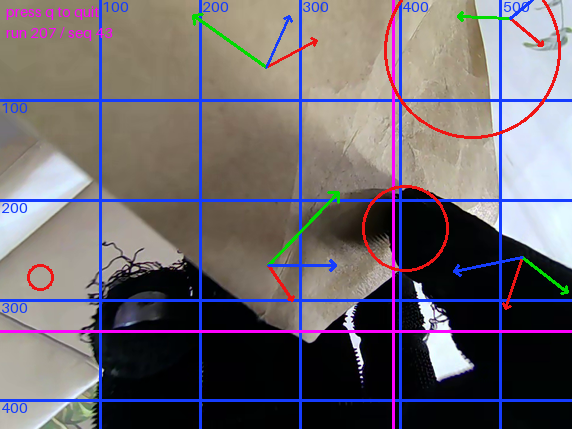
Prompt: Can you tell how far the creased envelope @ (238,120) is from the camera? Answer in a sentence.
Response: The camera is 74 mm from the creased envelope @ (238,120).

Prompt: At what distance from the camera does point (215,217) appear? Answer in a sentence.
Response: I'd say 73 mm.

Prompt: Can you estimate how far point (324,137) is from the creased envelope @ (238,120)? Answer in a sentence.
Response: They're about 25 mm apart.

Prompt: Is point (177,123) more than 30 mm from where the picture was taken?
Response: yes

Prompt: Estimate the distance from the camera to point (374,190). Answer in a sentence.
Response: Point (374,190) sits about 101 mm away.

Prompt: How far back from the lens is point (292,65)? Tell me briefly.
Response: About 80 mm from the camera.

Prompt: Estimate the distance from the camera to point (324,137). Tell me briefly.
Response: 87 mm or so.

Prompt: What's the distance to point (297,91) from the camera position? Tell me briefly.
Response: Maybe 81 mm.

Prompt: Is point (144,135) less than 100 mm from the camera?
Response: yes

